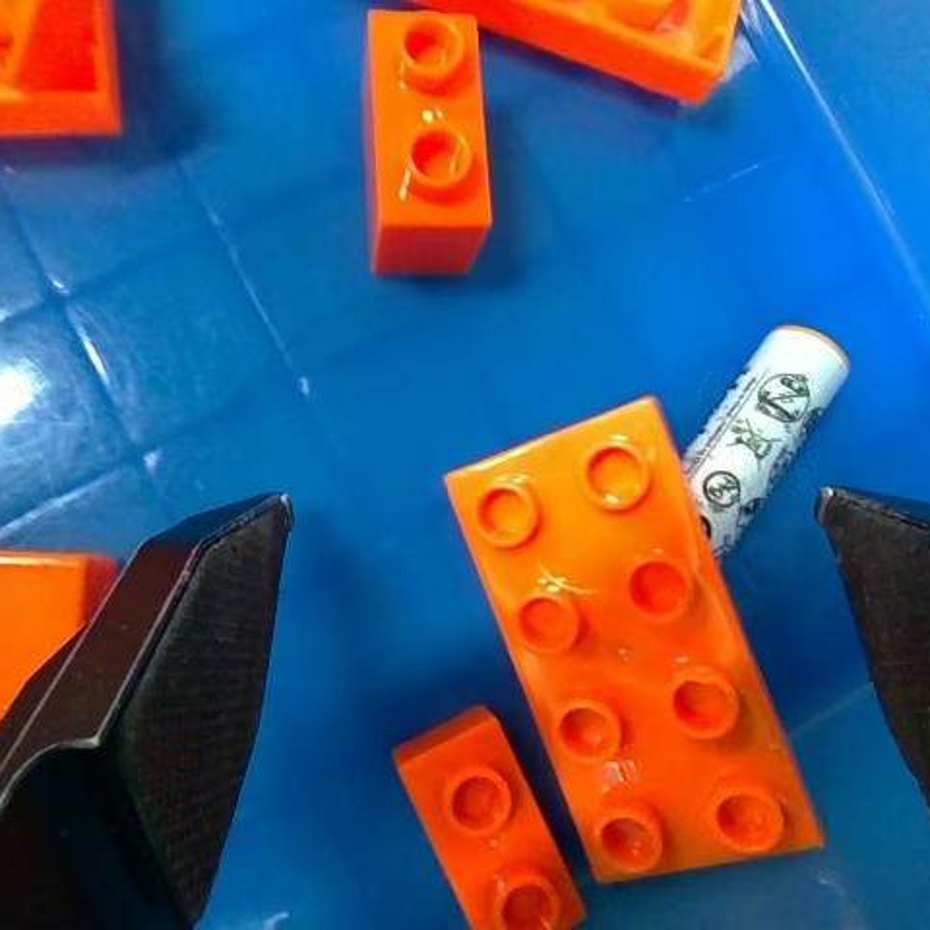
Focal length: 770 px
<question>Which way, right or left in the camera's view, would the big flat orange brick at (x=632, y=634) move if kicked on the side turned toward the small brick at (x=487, y=816)?</question>
<answer>right</answer>
<question>Nudge the small brick at (x=487, y=816) a little rightward in the picture: are the big flat orange brick at (x=632, y=634) and the small brick at (x=487, y=816) then further apart or closer together?</question>
<answer>closer together</answer>
